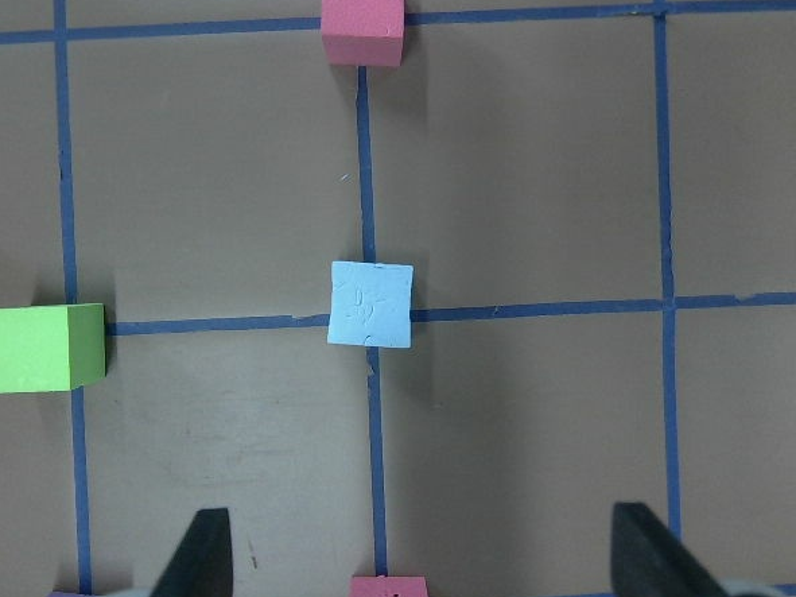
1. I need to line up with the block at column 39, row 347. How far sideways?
left by 0.245 metres
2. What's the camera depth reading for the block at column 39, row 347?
roughly 0.438 metres
